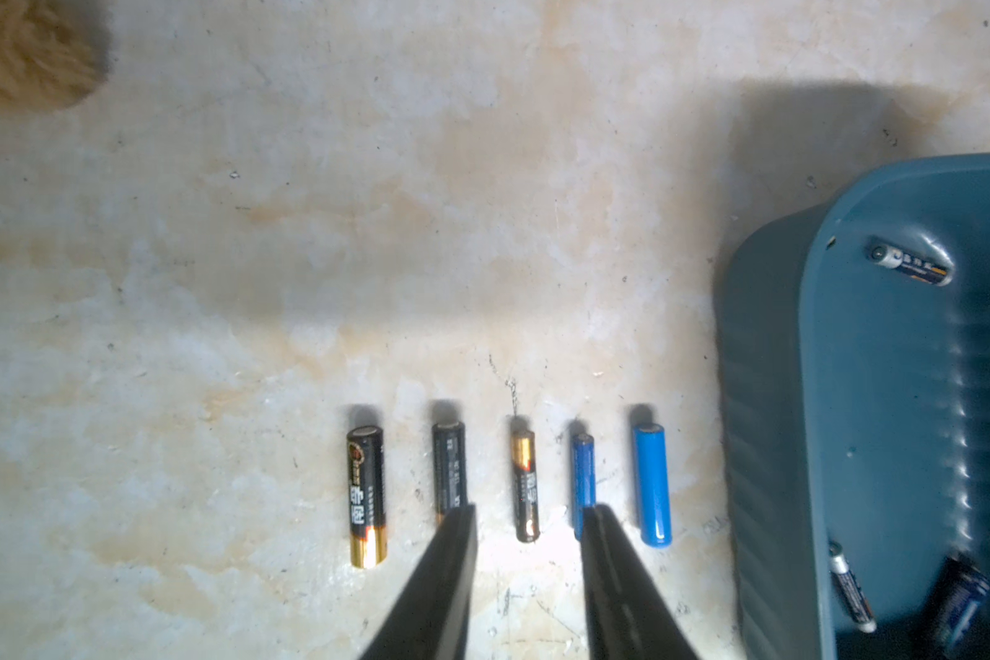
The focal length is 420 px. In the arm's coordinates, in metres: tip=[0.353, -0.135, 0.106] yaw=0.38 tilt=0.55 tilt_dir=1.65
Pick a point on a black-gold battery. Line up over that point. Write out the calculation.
Black-gold battery: at (523, 439)
Where the gripper would land: (505, 423)
Offset right in the image ≈ 0.008 m
Offset up in the image ≈ -0.004 m
Image right, in the arm's axes = (cos(yaw), sin(yaw)) = (cos(0.38), sin(0.38)) = (0.929, 0.371)
Image up, in the arm's axes = (-sin(yaw), cos(yaw)) = (-0.371, 0.929)
Move = offset right × image right + offset up × image up = 0.008 × (0.929, 0.371) + (-0.004) × (-0.371, 0.929) = (0.009, -0.001) m
Goal = tip + move = (0.353, -0.135) + (0.009, -0.001) = (0.362, -0.136) m
Distance to move = √(0.009² + (-0.001)²) = 0.009 m
Lined up to begin with (within 0.02 m)? 0.009 < 0.02, so yes
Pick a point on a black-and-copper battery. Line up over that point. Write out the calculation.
Black-and-copper battery: at (366, 439)
Where the gripper would land: (505, 423)
Offset right in the image ≈ -0.055 m
Offset up in the image ≈ -0.001 m
Image right, in the arm's axes = (cos(yaw), sin(yaw)) = (cos(0.38), sin(0.38)) = (0.929, 0.371)
Image up, in the arm's axes = (-sin(yaw), cos(yaw)) = (-0.371, 0.929)
Move = offset right × image right + offset up × image up = -0.055 × (0.929, 0.371) + (-0.001) × (-0.371, 0.929) = (-0.051, -0.021) m
Goal = tip + move = (0.353, -0.135) + (-0.051, -0.021) = (0.302, -0.156) m
Distance to move = √((-0.051)² + (-0.021)²) = 0.055 m
Lined up to begin with (within 0.02 m)? 0.055 ≥ 0.02, so no
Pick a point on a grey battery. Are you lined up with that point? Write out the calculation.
Grey battery: at (886, 255)
Where the gripper would land: (505, 423)
Offset right in the image ≈ 0.187 m
Offset up in the image ≈ 0.072 m
Image right, in the arm's axes = (cos(yaw), sin(yaw)) = (cos(0.38), sin(0.38)) = (0.929, 0.371)
Image up, in the arm's axes = (-sin(yaw), cos(yaw)) = (-0.371, 0.929)
Move = offset right × image right + offset up × image up = 0.187 × (0.929, 0.371) + 0.072 × (-0.371, 0.929) = (0.147, 0.136) m
Goal = tip + move = (0.353, -0.135) + (0.147, 0.136) = (0.500, 0.001) m
Distance to move = √(0.147² + 0.136²) = 0.200 m
Lined up (within 0.02 m)? 0.200 ≥ 0.02, so no
